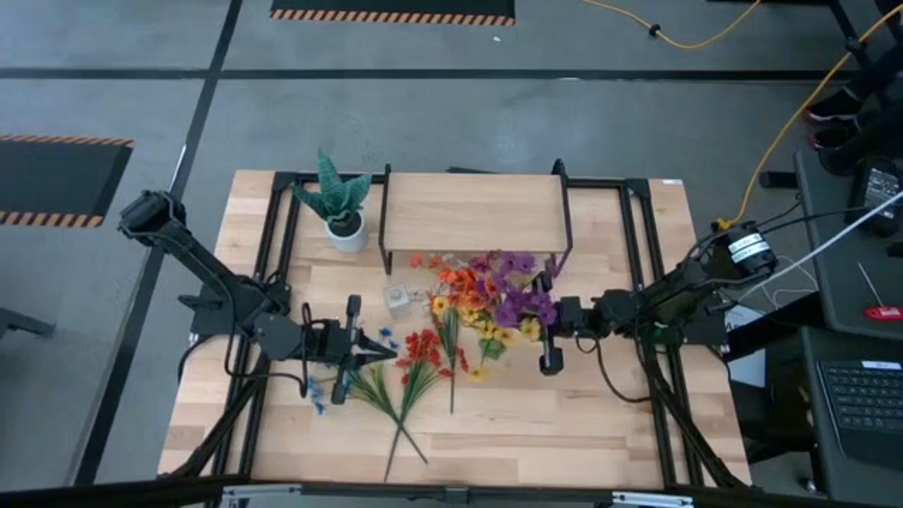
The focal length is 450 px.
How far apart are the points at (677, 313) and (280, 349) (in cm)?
73.6
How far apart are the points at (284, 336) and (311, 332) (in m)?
0.086
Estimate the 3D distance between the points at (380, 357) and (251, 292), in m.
0.238
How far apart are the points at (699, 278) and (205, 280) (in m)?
0.782
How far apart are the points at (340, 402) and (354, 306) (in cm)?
15.6
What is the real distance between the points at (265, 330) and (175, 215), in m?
0.257
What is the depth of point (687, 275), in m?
0.713
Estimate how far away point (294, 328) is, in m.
0.671
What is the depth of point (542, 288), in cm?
85.5
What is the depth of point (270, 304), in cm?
74.7
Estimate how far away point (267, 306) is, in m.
0.745
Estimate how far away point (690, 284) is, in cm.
70.9
